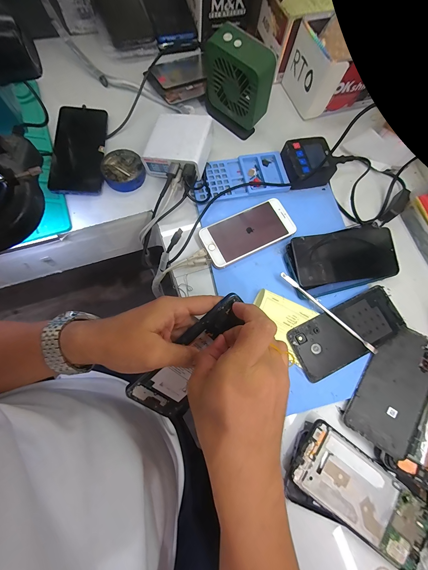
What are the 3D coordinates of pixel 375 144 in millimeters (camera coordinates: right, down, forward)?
(271, -235, 406)

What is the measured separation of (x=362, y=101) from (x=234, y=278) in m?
0.424

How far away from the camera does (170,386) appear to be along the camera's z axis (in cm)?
27.4

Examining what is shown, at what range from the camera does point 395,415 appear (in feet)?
0.962

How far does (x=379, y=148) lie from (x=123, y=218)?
434 millimetres

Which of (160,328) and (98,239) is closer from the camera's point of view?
(160,328)

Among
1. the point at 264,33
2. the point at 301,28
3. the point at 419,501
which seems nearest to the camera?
the point at 419,501

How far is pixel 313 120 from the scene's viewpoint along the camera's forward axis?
1.473ft

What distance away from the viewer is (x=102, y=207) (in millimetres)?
362

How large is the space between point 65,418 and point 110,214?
0.276 metres

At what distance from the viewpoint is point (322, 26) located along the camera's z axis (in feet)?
1.301

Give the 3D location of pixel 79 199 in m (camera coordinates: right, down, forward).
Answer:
(-0.204, -0.130, 0.361)

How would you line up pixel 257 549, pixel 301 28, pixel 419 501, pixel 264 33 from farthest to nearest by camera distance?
pixel 264 33 > pixel 301 28 > pixel 419 501 > pixel 257 549

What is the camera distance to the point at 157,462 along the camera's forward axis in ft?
1.002

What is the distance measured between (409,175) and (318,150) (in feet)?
0.644

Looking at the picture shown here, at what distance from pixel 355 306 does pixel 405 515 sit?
24.1cm

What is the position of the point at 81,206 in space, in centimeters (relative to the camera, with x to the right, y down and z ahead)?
(-20.1, -11.9, 36.0)

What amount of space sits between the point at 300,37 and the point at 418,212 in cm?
34.0

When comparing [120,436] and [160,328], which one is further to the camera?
[120,436]

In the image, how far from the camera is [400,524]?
0.864ft

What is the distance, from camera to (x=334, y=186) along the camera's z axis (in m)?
0.411

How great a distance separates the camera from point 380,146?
40.2 cm

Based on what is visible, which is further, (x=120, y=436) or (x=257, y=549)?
(x=120, y=436)
